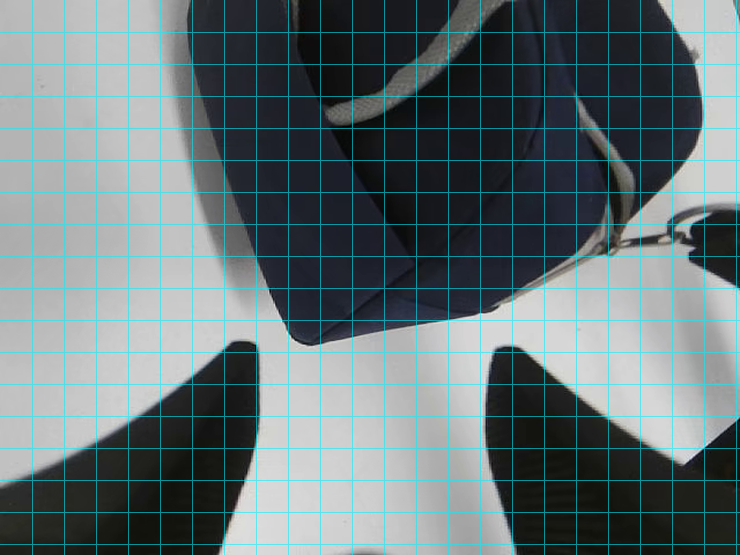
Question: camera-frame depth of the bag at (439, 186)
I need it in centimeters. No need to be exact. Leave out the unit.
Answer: 21

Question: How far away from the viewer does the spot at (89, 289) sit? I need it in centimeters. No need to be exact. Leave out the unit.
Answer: 33

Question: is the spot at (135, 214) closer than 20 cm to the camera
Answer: No

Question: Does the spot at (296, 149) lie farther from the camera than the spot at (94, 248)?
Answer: No

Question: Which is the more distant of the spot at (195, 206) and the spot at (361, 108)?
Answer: spot at (195, 206)

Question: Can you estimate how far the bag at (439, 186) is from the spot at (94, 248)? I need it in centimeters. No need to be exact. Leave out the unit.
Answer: 23

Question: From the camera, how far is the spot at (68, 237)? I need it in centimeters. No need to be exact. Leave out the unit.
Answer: 33

